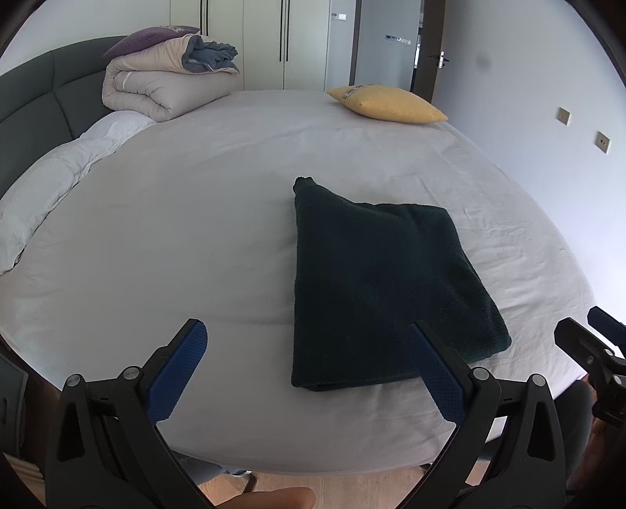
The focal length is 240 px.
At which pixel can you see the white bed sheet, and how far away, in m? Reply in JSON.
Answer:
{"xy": [176, 219], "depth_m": 0.343}

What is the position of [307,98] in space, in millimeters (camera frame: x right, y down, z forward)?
(-3, -803, 1036)

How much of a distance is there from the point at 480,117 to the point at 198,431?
92.94 inches

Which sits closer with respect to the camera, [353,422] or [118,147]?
[353,422]

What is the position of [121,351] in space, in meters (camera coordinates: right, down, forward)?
(-0.203, 0.103, 0.190)

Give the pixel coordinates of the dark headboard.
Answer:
(35,102)

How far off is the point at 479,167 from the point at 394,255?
1.835 feet

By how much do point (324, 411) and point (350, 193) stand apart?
328 millimetres

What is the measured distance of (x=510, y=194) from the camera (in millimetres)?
448

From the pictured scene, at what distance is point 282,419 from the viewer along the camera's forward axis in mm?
167

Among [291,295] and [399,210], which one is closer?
[291,295]

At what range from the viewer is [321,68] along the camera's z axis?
1.778m

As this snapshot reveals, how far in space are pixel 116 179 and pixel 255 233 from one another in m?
0.488

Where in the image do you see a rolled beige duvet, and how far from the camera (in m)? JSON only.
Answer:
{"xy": [164, 86], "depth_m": 0.743}

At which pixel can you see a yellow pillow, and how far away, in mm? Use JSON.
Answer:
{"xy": [387, 104], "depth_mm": 686}

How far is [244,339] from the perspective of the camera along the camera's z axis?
0.217 meters

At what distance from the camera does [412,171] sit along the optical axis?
47.4 centimetres

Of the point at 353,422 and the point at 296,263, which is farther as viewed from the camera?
the point at 296,263

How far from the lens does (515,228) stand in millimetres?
353

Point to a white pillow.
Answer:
(51, 188)

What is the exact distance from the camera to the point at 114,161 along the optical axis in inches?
22.43

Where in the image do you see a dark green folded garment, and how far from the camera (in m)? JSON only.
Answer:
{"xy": [384, 282], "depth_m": 0.248}

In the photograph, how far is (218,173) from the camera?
1.459 feet
